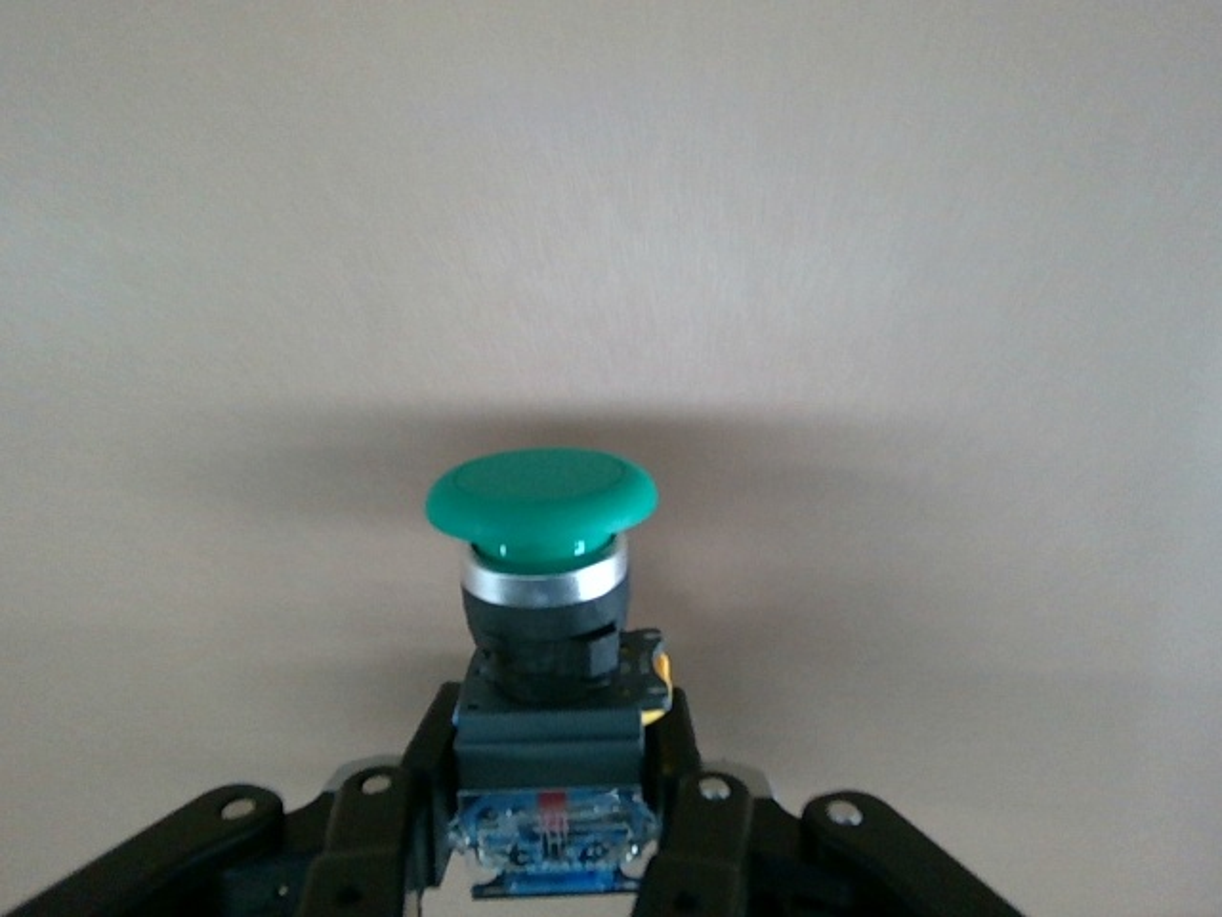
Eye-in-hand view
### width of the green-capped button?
0.038 m.

